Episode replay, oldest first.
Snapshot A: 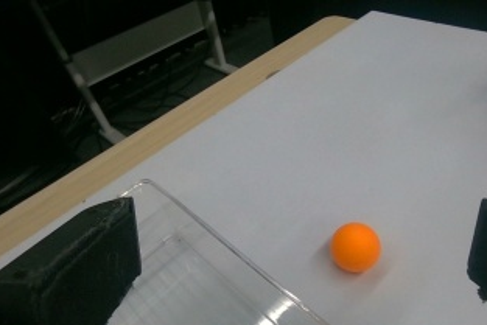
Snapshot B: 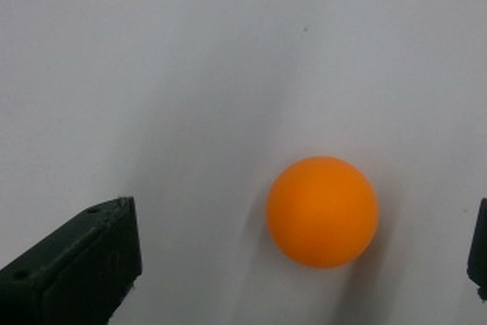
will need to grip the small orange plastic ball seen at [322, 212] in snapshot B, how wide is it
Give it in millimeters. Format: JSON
{"estimate_mm": 38}
